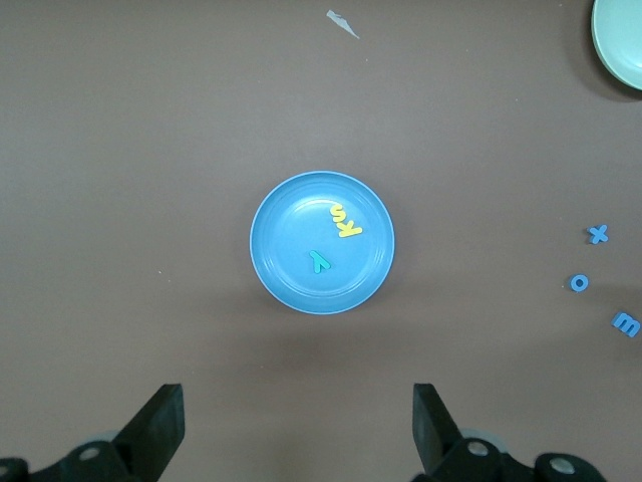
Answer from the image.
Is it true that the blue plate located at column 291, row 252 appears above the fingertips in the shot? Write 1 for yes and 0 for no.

1

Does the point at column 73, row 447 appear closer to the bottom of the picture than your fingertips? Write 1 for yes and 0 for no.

1

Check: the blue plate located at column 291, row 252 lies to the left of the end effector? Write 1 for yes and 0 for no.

1

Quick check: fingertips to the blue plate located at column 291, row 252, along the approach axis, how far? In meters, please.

0.382

